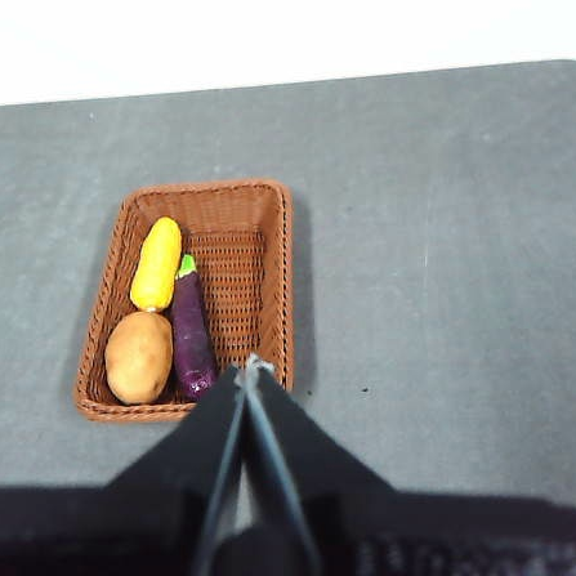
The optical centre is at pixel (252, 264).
Prompt: x, y, z in mm of the yellow vegetable relative to the camera (x right, y down, z forward)?
Response: -100, -1, 603

Prompt: Tell me the x, y and z of the tan-orange potato as seen from the camera, in mm, with x right, y down, z forward.
Response: -98, 81, 507

Prompt: What is the 3D position of the dark purple eggplant relative to the camera, given as x, y, z in mm with axes x right, y down, z forward?
Response: -59, 66, 548

